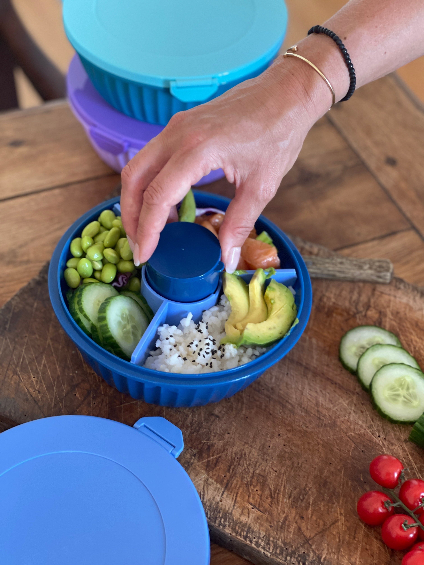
From the viewpoint of this photo, the cucumber slice at pixel <121, 325> is 21.2 in away.
From the viewpoint of this photo, the black beaded bracelet at pixel <344, 54> is 20.8 in away.
From the viewpoint of this photo, the gold bangle bracelet at pixel <294, 54> is 20.7 in away.
From the viewpoint of this photo, the plastic latch at pixel <162, 433> is 21.0 in away.
From the viewpoint of this photo, the avocado slice at pixel <237, 305> is 22.2 in away.
The maximum extent of the plastic latch at pixel <162, 433> is roughly 1.5 in.
To fit around the cucumber slice at pixel <121, 325>, the fingers should spread 1.9 in.
